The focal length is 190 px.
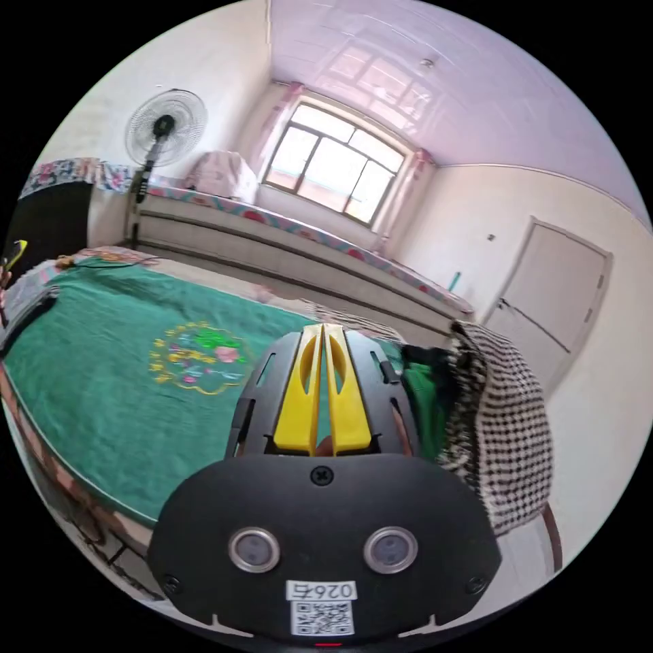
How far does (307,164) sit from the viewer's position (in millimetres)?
2540

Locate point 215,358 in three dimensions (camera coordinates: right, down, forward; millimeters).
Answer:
(-279, 66, 440)

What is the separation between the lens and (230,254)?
48.43 inches

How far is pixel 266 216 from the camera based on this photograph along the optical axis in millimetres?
1135

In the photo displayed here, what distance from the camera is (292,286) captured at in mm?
1459

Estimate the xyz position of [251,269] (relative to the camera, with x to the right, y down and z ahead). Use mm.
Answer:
(-550, -467, 1320)

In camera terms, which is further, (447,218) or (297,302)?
(447,218)

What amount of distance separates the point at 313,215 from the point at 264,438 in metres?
3.60

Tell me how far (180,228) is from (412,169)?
12.964 ft

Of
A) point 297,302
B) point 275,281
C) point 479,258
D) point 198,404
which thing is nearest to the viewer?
point 198,404

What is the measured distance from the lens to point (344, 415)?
0.07 meters

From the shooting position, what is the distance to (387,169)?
280.7 centimetres

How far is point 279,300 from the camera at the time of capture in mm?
859

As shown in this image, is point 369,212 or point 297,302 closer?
point 297,302

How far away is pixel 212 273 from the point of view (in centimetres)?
82.9

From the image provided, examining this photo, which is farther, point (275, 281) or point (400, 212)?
point (400, 212)

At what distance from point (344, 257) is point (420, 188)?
3.25 m

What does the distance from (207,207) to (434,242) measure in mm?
3327

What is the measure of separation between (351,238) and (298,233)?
2.44m

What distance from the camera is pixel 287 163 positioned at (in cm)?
245.6

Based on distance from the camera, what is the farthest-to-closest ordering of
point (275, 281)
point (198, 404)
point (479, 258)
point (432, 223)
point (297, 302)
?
point (432, 223) > point (479, 258) > point (275, 281) > point (297, 302) > point (198, 404)

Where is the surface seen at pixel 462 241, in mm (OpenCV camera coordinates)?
(2092, -1401, 2310)

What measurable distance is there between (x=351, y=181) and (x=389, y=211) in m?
0.94
